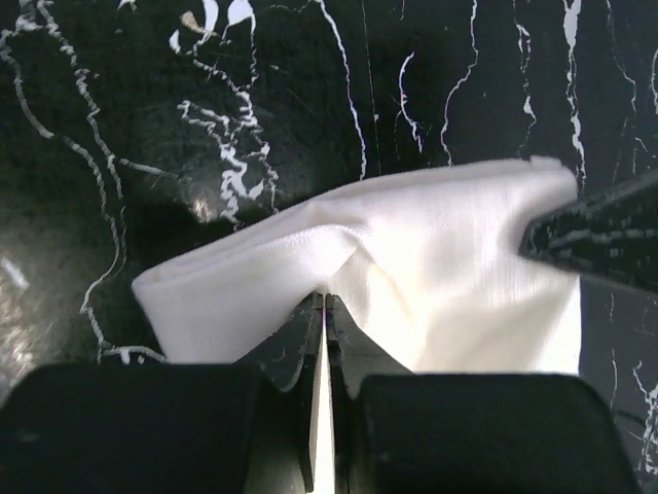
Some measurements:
Judging by eye, the spot at 506,102 is 193 mm from the camera.
The range from the camera to the spot at 365,20 is 153 mm.
The distance from the camera to the spot at 46,149 is 116 mm.
The distance separating the spot at 365,20 and the spot at 507,439 is roughly 161 mm.
From the lens, the spot at 507,439 is about 31 mm away.
